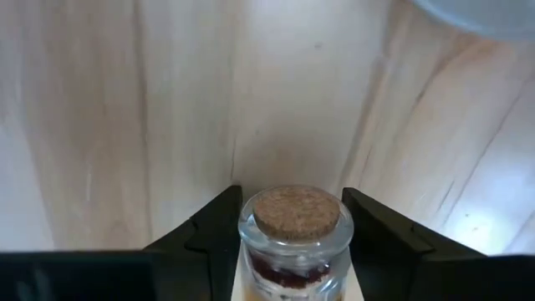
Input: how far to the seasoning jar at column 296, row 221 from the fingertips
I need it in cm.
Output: About 2.9cm.
